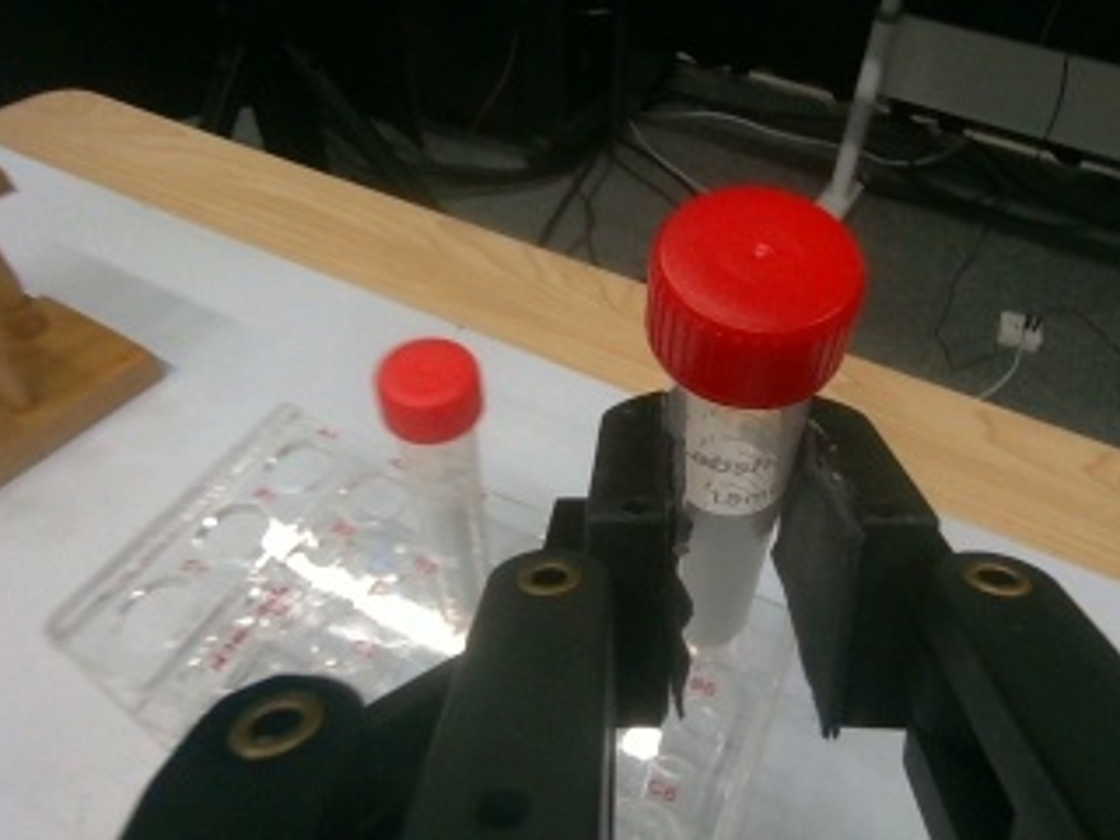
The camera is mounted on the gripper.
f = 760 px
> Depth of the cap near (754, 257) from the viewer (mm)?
61mm
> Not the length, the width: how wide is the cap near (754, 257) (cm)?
1.7cm
